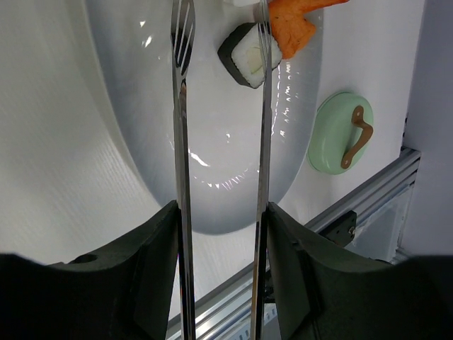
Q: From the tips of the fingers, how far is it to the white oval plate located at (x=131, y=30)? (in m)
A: 0.136 meters.
